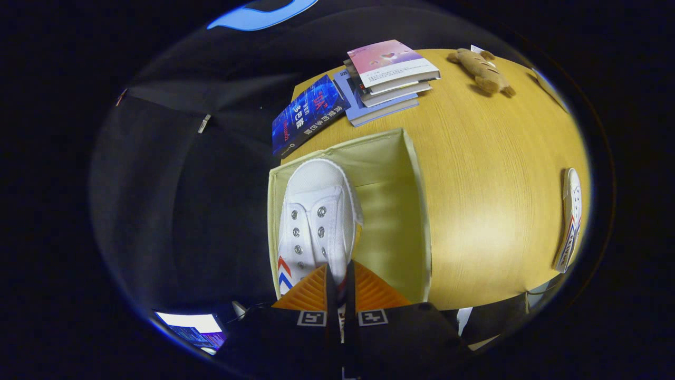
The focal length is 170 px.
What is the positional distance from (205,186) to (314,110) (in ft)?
2.099

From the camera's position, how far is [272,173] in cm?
24.8

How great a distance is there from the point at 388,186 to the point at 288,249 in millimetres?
228

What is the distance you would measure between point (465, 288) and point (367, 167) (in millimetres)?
322

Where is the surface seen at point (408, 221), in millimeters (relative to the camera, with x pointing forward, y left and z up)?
(292, -119, -51)

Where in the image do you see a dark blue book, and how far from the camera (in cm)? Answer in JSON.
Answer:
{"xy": [308, 114], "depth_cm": 39.2}

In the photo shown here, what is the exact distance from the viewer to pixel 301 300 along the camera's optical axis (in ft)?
0.279

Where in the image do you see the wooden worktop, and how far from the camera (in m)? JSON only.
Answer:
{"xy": [485, 173], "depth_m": 0.235}

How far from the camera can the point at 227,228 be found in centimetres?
67.4

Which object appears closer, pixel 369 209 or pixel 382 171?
pixel 382 171

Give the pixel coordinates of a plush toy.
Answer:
(483, 72)

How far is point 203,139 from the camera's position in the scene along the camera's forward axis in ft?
1.979

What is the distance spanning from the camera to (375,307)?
2.97 inches

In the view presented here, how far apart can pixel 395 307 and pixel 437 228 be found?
0.835 feet

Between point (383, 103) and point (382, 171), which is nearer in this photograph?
point (382, 171)

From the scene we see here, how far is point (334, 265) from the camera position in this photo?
0.130 metres

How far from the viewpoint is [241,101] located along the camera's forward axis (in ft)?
2.076

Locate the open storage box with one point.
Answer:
(416, 210)

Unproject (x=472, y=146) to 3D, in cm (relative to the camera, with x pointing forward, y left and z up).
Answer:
(25.2, -25.1, 11.2)

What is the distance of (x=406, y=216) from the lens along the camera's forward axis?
296mm

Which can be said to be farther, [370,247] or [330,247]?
[370,247]
